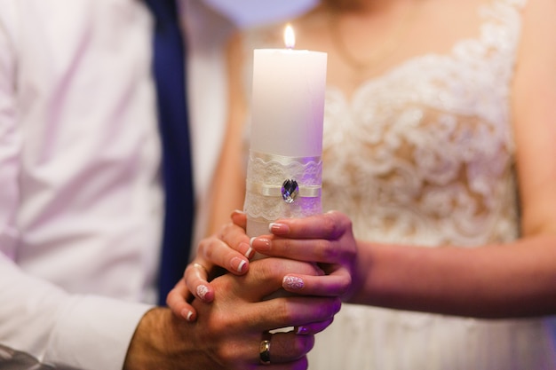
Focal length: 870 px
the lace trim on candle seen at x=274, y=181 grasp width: 7 cm
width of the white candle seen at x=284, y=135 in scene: 6 cm
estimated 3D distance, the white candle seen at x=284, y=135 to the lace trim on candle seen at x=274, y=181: 4 cm
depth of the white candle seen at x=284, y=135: 80 cm
